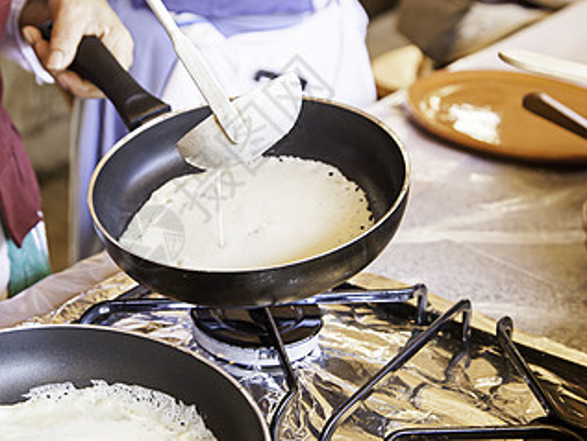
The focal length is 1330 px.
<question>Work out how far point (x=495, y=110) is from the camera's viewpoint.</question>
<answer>It's roughly 1.373 m from the lens.</answer>
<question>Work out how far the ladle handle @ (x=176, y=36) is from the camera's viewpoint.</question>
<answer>It's roughly 0.954 m from the lens.</answer>
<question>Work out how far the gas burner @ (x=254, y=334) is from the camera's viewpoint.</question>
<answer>It's roughly 0.951 m from the lens.</answer>
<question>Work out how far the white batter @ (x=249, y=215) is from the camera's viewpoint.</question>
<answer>It's roughly 1.029 m from the lens.</answer>
